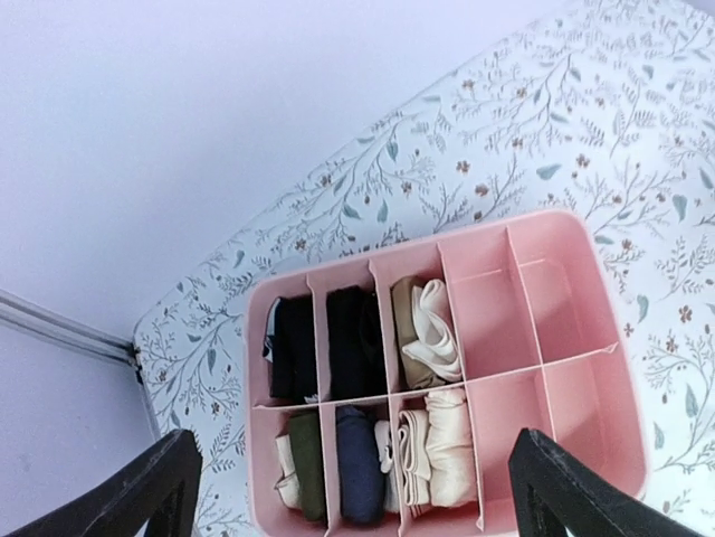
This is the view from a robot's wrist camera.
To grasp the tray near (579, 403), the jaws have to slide right.
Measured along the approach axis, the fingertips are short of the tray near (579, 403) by 0.138m.
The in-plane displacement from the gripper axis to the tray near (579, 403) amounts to 0.197m right and 0.144m down.
